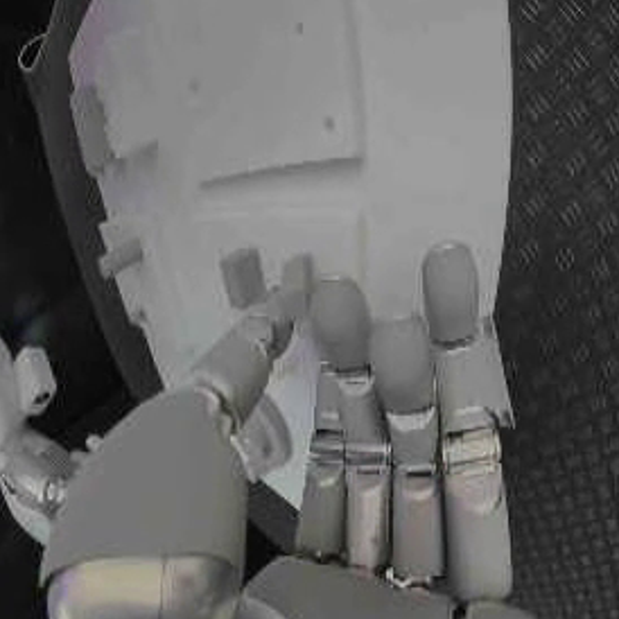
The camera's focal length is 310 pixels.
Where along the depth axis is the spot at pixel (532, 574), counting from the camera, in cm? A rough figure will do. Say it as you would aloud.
Eleven centimetres
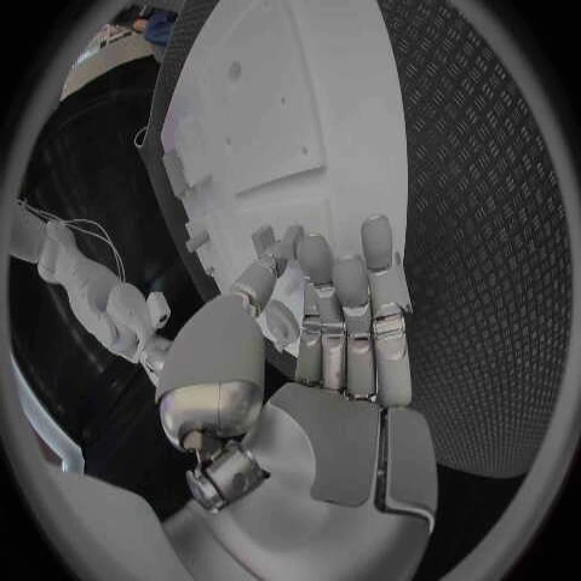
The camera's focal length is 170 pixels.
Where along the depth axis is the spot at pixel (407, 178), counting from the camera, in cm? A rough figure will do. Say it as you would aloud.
Seven centimetres
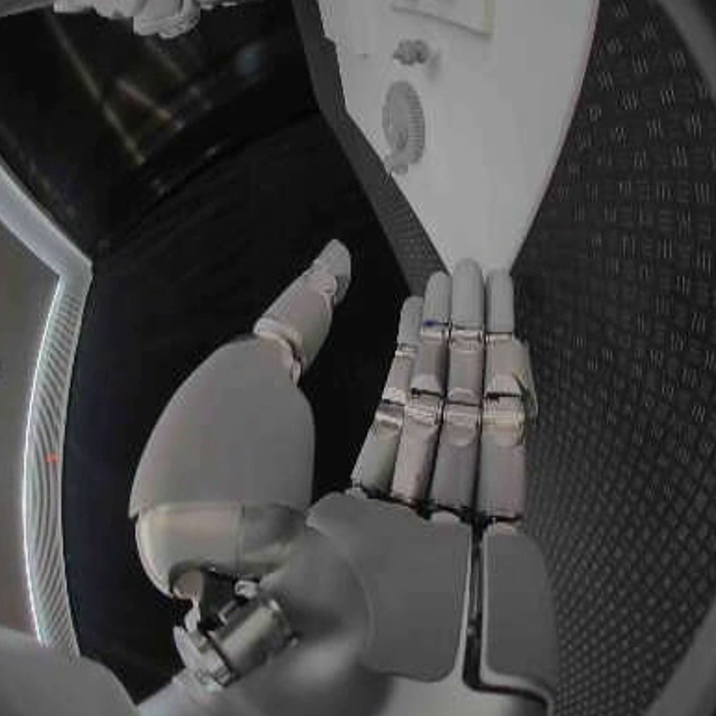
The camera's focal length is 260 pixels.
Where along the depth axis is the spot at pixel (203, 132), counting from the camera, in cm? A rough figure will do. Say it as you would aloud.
One hundred seven centimetres
